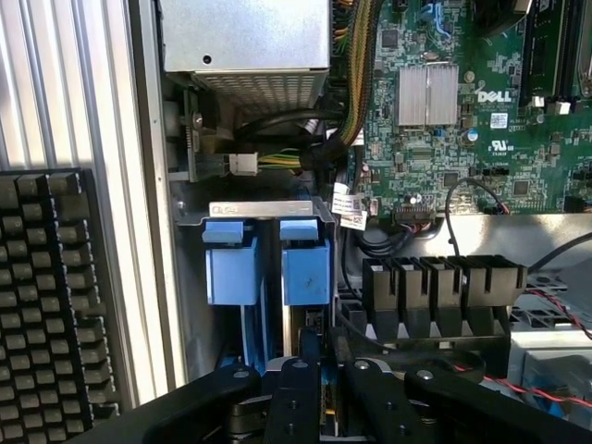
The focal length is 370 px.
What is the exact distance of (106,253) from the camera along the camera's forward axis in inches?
12.60

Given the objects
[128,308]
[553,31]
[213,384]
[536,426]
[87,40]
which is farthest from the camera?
[128,308]

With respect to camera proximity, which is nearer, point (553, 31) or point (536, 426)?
point (536, 426)

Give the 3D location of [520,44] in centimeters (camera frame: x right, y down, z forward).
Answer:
(17.1, -13.8, 27.4)

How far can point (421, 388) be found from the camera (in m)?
0.098

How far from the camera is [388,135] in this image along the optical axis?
11.30 inches

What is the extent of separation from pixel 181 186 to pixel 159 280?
8.08 inches

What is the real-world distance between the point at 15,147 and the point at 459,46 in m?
0.371

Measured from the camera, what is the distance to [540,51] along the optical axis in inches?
10.35

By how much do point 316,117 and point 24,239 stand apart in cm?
25.4

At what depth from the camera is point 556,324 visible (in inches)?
9.47

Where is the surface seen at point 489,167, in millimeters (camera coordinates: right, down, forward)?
(156, -47, 290)

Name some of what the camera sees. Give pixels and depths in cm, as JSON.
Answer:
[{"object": "disk", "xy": [305, 278], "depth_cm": 16.4}]

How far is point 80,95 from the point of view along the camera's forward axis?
30.0 cm

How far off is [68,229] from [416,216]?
0.912ft

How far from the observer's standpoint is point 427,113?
27.6cm

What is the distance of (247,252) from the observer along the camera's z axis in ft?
0.531

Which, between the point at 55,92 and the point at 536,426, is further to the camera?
the point at 55,92
